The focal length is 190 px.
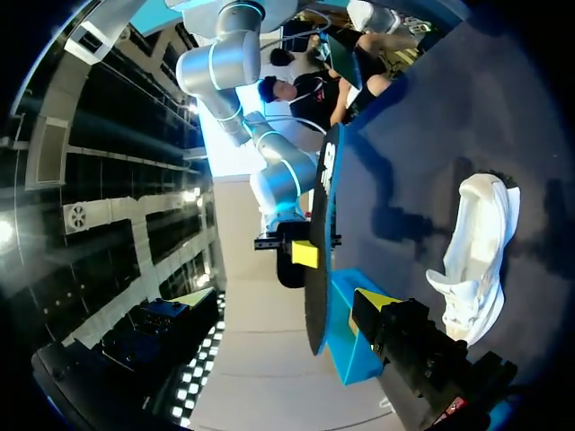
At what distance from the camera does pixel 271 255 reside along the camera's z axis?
255.8cm

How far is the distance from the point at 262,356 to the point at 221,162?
7.362 ft

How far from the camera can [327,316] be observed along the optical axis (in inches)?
6.14

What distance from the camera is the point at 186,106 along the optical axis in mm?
5771

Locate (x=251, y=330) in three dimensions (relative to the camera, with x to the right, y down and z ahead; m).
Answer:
(-0.457, 1.464, 2.176)

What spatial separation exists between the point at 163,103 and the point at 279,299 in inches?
275.43

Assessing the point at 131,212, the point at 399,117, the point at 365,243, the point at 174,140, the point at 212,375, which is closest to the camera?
the point at 399,117

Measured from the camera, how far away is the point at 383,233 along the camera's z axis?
552 millimetres

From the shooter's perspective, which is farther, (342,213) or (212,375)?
(212,375)

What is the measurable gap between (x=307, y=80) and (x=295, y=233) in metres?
1.429

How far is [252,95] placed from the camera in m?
1.466

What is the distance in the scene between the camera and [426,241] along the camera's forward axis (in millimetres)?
349

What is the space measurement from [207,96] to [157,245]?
645.8 cm

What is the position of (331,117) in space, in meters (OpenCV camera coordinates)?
(0.331, -0.751, 1.218)

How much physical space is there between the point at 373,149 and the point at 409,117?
221 mm

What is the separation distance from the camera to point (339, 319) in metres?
0.786

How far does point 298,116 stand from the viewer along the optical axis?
127.5 cm

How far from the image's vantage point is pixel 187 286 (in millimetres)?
6807

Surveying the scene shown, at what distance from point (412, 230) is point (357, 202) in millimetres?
369

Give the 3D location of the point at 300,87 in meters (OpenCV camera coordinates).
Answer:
(0.112, -1.004, 1.187)

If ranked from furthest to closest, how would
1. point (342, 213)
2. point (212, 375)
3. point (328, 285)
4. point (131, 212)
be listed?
1. point (131, 212)
2. point (212, 375)
3. point (342, 213)
4. point (328, 285)

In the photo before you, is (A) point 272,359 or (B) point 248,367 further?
(A) point 272,359

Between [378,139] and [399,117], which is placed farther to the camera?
[378,139]
